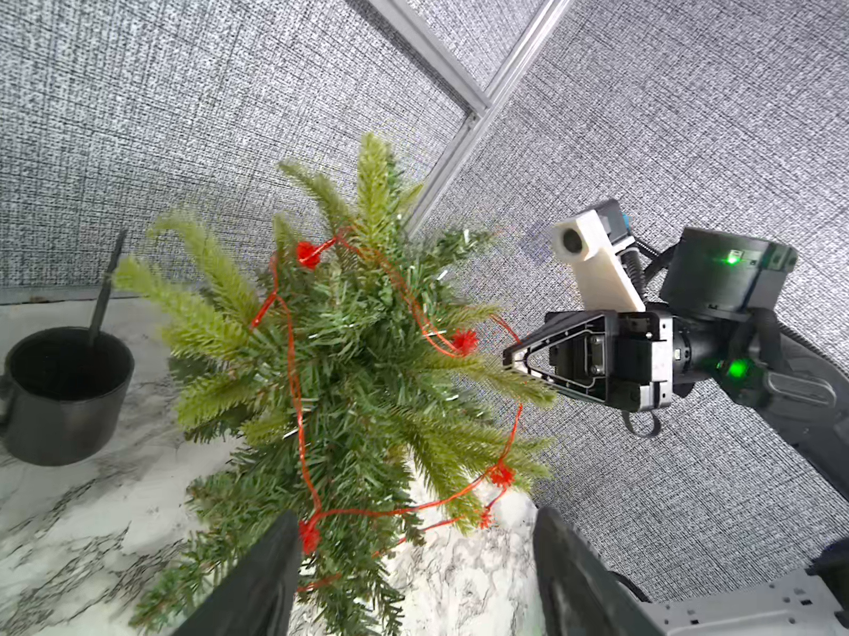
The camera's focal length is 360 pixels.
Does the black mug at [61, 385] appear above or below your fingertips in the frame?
above
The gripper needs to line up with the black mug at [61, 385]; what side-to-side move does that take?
left: 33.4 centimeters
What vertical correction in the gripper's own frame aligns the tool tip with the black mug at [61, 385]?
down: 11.4 centimeters
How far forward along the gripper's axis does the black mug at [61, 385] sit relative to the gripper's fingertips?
21.7 centimeters
